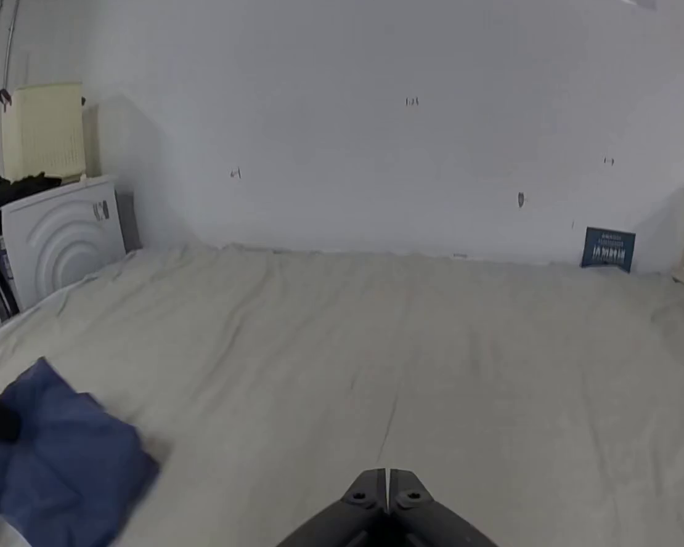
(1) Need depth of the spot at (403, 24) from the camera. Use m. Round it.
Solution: approximately 0.91 meters
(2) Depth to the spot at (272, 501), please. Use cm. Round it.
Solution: approximately 28 centimeters
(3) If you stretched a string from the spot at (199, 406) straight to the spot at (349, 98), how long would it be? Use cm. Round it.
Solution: approximately 98 centimeters
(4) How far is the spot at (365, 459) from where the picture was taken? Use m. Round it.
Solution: approximately 0.32 meters
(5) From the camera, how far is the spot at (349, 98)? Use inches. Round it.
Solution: approximately 41 inches
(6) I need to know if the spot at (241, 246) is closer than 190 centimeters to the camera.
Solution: yes
